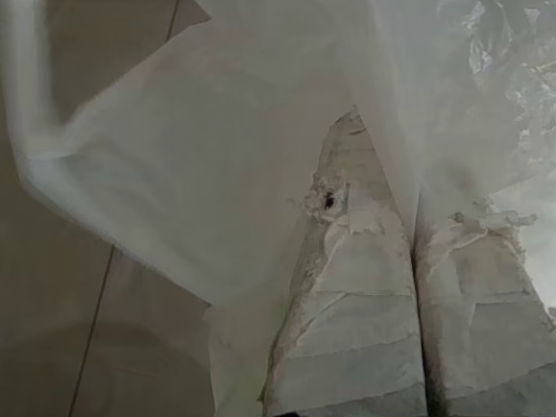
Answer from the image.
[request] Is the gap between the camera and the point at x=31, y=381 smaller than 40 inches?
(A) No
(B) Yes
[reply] B
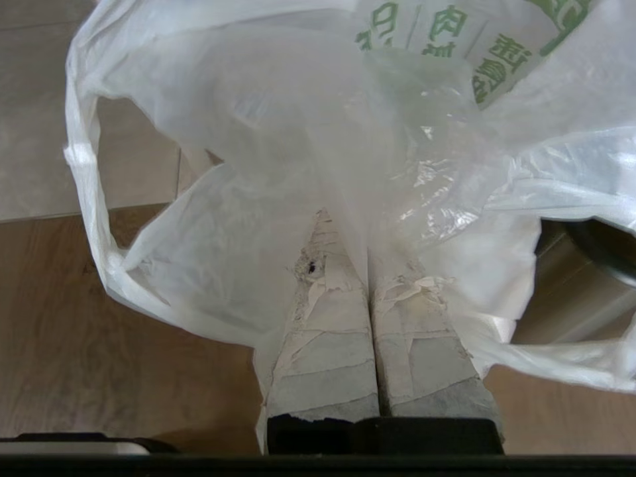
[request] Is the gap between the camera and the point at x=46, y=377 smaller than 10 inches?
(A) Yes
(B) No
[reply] B
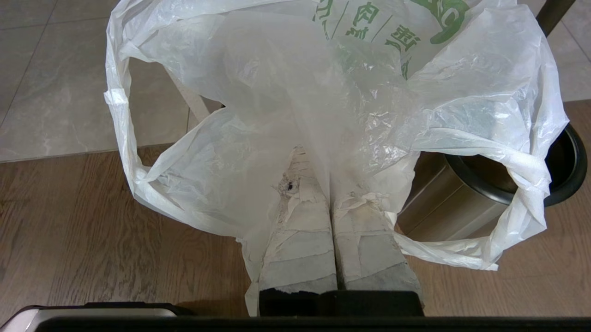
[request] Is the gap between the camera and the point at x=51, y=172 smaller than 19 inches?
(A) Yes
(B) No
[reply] B
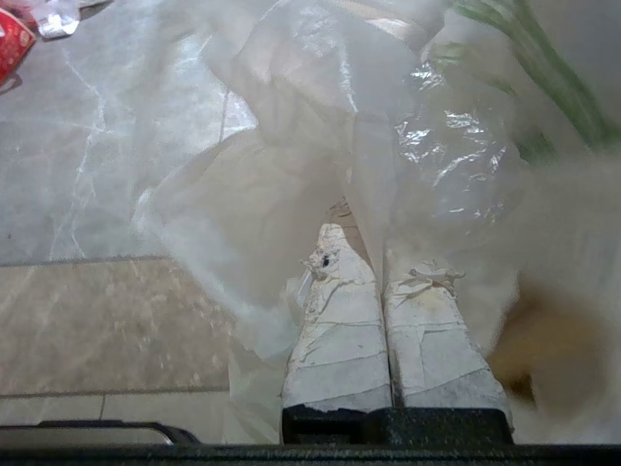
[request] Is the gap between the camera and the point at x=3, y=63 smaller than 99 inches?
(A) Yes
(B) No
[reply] A
